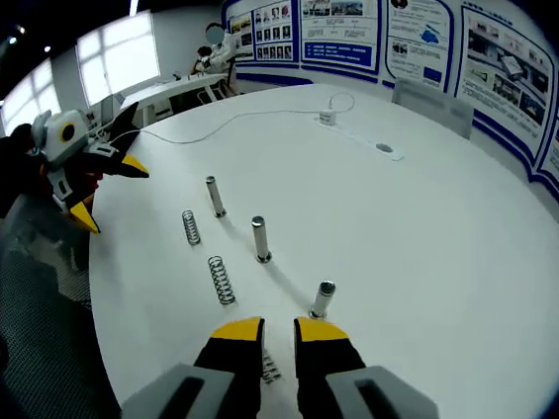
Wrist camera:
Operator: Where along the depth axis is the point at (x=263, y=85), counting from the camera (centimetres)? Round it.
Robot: 337 cm.
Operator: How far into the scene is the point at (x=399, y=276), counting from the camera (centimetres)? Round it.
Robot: 19 cm.
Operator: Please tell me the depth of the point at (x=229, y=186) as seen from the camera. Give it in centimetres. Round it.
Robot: 32 cm.
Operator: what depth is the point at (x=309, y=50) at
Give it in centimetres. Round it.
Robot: 219 cm.
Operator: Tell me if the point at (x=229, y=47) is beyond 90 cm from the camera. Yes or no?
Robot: Yes.
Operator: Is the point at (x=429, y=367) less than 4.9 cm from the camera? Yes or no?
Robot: No.
